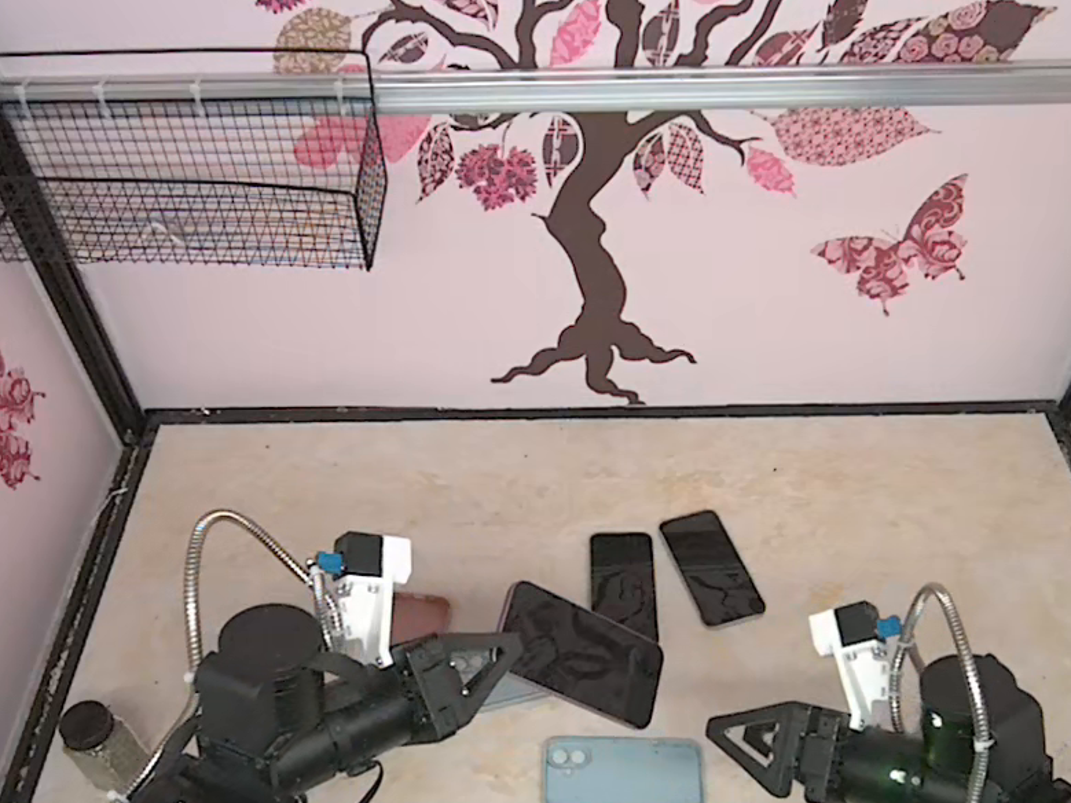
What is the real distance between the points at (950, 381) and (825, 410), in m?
0.163
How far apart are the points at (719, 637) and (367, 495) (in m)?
0.436
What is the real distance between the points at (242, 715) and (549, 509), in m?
0.638
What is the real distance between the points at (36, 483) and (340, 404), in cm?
36.1
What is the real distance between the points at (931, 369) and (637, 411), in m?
0.373
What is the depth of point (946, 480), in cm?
117.8
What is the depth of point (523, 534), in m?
1.127
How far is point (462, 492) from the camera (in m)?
1.158
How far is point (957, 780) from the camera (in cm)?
62.9
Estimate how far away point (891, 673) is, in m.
0.716
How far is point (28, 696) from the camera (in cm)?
104.2
